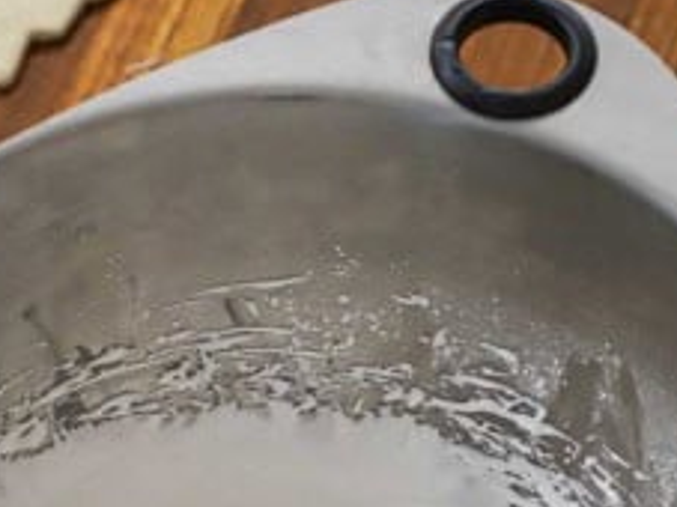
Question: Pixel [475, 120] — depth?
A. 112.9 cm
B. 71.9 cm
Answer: B.

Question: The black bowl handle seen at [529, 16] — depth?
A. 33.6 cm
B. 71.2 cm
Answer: B.

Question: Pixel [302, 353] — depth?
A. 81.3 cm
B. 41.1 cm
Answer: A.

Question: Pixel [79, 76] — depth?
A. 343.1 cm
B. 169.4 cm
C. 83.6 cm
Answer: C.

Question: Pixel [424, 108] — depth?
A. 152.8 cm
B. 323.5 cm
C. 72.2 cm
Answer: C.

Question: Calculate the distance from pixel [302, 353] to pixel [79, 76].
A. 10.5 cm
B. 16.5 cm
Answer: A.

